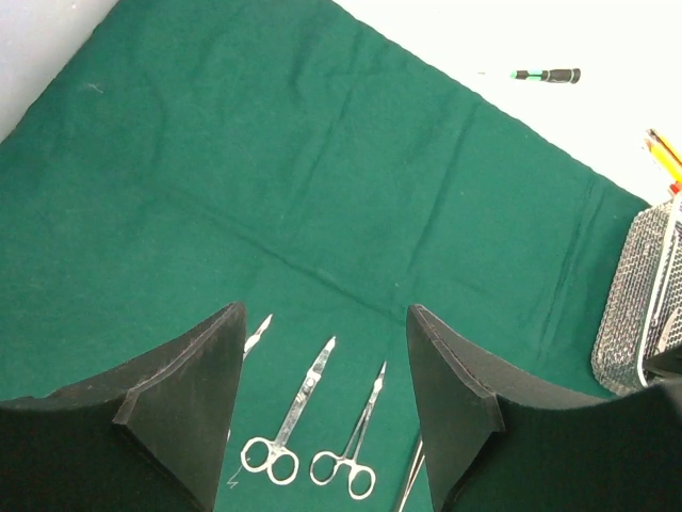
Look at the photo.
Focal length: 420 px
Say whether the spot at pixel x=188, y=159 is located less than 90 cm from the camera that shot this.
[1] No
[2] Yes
2

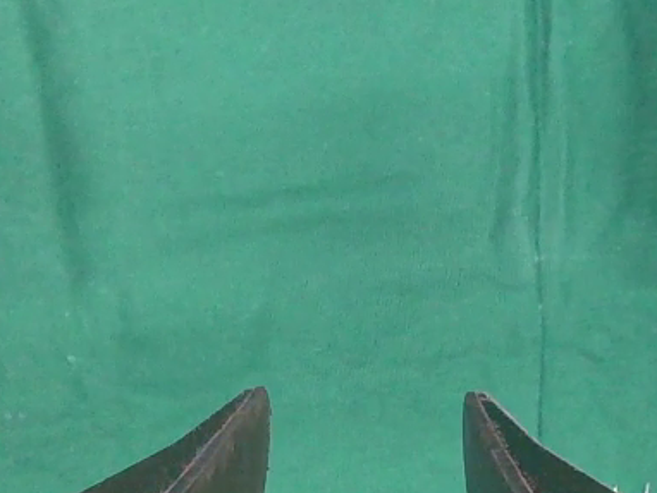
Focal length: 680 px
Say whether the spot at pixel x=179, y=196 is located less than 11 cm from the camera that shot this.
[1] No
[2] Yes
1

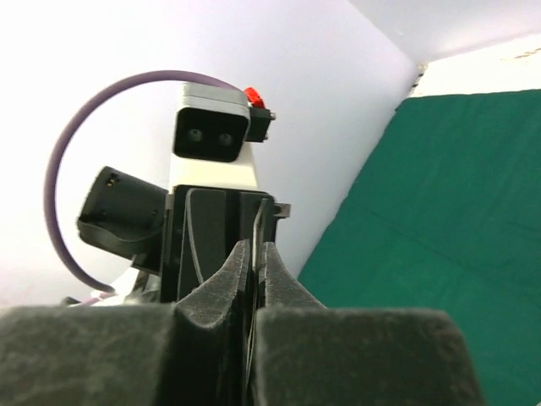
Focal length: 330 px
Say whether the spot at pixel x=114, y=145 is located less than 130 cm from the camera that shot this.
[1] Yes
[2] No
1

